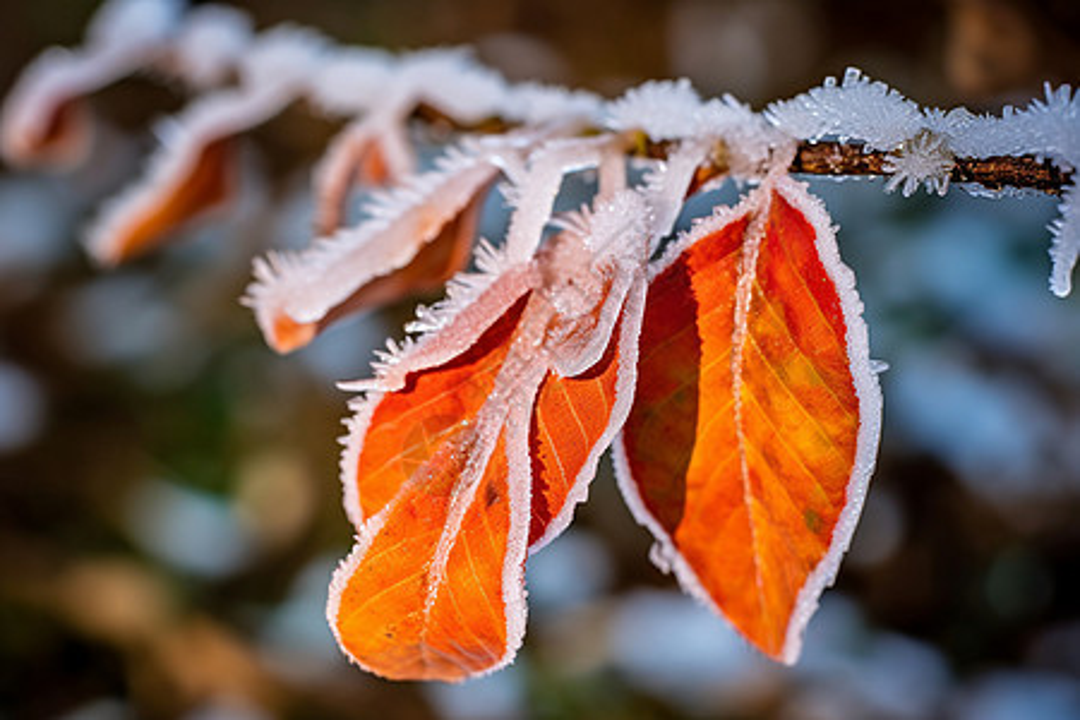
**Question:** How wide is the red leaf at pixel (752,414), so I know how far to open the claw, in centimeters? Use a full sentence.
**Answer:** A gripper closing on the red leaf at pixel (752,414) needs an opening of about 2.7 cm.

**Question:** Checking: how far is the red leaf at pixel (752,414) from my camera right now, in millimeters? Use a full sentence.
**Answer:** Relative to the camera, the red leaf at pixel (752,414) sits at a depth of 168 mm.

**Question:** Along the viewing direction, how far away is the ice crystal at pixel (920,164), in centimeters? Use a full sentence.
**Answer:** The ice crystal at pixel (920,164) appears at a camera distance of 16.0 cm.

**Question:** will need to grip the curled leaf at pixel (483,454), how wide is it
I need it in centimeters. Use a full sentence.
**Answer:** A grasp on the curled leaf at pixel (483,454) requires a jaw opening of about 2.5 cm.

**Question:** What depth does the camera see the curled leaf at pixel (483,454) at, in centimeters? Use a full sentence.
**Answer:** The curled leaf at pixel (483,454) sits 16.3 cm from the camera.

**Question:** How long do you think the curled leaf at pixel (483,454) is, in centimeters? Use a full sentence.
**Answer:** Along its longest axis, the curled leaf at pixel (483,454) measures 5.8 cm.

